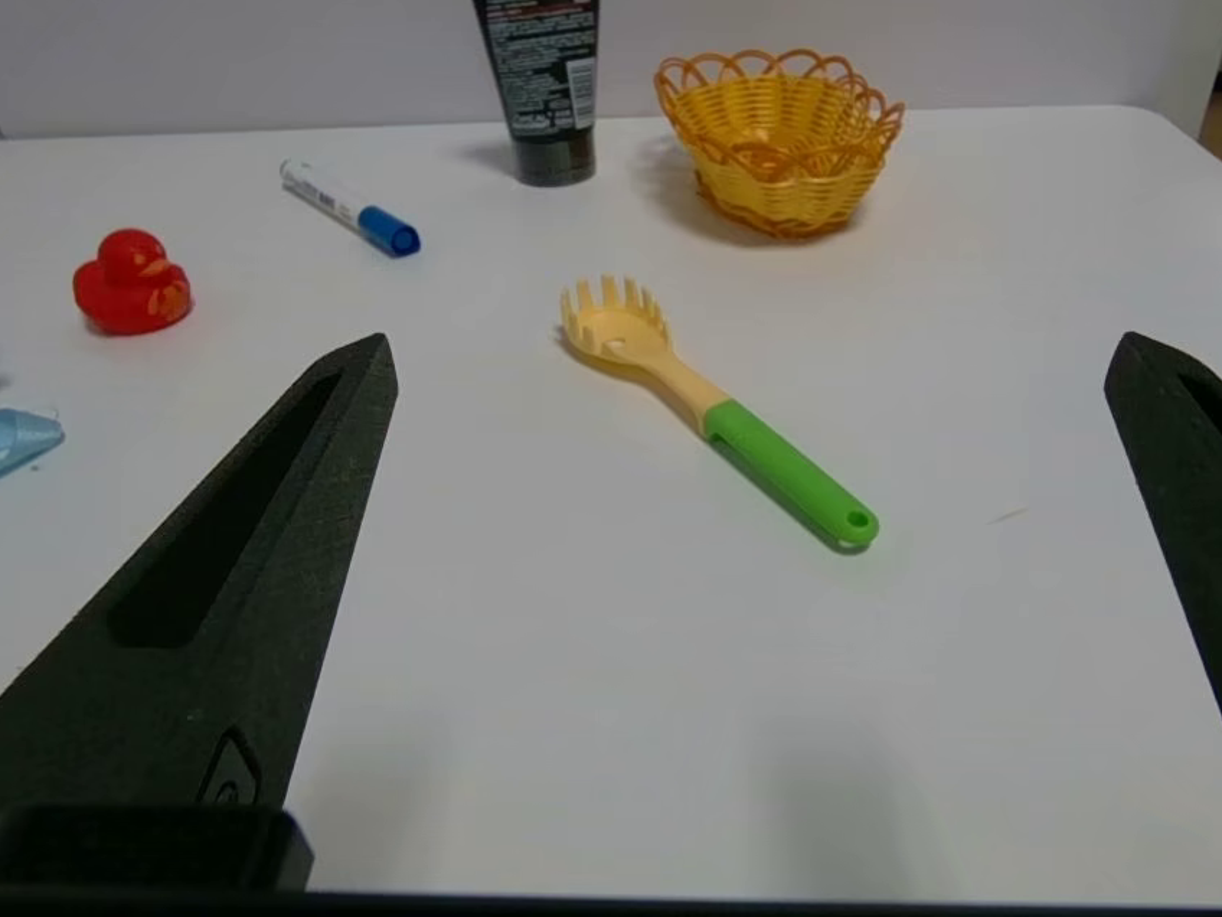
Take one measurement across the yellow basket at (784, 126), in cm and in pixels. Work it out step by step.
Real size ≈ 10.2 cm
Edges: (685, 144), (889, 144)
Size in the image = 889 - 685 = 204 px
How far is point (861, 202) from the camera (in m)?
0.512
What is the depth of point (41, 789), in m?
0.061
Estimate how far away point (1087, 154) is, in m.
0.557
